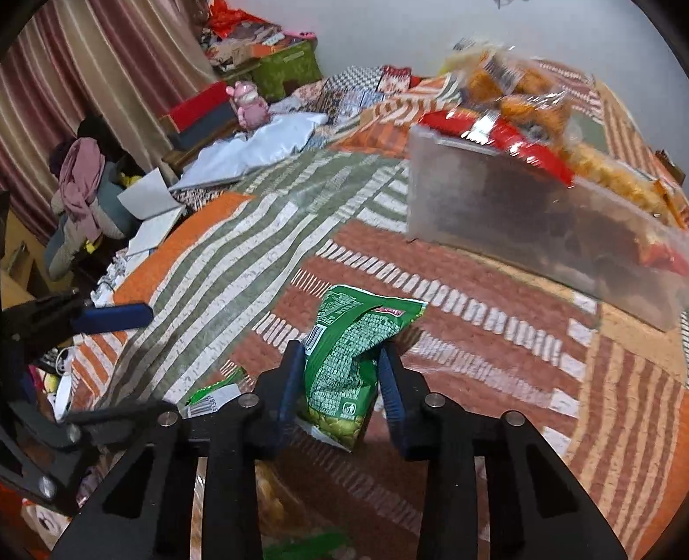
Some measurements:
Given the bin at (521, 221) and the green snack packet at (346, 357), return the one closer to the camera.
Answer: The green snack packet.
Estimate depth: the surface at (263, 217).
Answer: 23.1 cm.
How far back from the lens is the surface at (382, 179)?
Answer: 23.8 cm.
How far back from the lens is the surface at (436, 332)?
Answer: 13.7 cm.
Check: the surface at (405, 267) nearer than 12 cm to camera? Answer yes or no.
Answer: No.
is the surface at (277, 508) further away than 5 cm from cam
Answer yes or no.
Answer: Yes.
